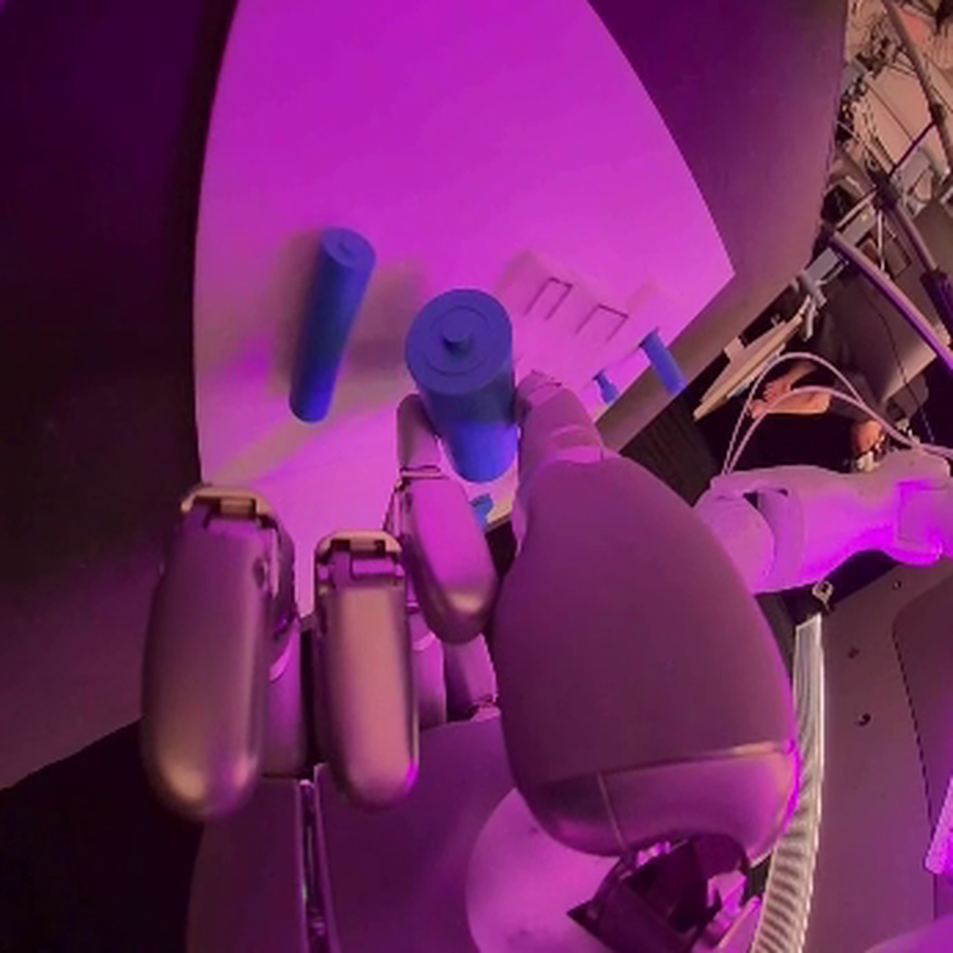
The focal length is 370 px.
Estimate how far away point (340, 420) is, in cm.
14.4
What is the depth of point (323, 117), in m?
0.057
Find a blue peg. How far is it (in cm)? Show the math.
Location: (329, 323)
Endpoints: (296, 416), (353, 232)
Apparent size = √((353 - 296)² + (416 - 232)²) = 193 px
Real size ≈ 4.8 cm
Depth = focal length × real size / apparent size = 370 × 4.8 / 193 = 9.2 cm
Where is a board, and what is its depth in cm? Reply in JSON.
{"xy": [486, 89], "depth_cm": 7.2}
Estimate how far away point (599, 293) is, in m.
0.156
